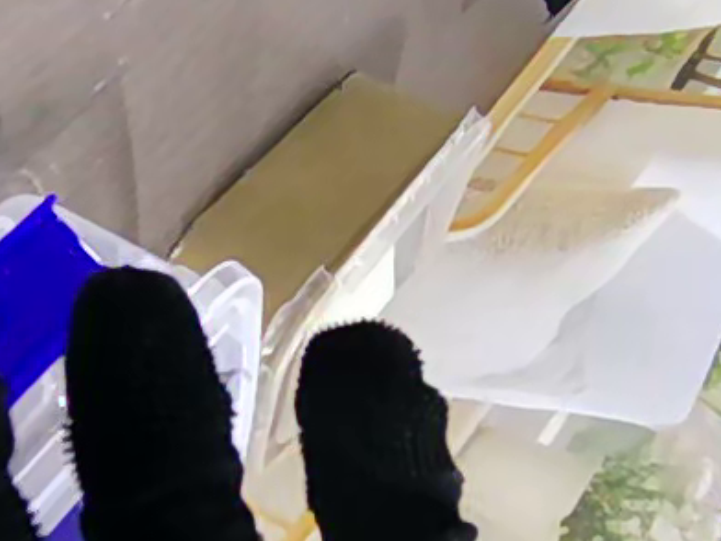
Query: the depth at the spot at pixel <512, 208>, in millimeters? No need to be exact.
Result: 702
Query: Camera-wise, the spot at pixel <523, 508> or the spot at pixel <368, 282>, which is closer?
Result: spot at pixel <368, 282>
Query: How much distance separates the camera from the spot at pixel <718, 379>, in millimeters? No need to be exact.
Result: 607
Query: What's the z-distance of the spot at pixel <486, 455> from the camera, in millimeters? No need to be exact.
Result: 564
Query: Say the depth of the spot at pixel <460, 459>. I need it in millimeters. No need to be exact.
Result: 562
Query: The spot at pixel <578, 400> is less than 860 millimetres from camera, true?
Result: Yes
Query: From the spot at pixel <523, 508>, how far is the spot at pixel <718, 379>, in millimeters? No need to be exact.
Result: 147
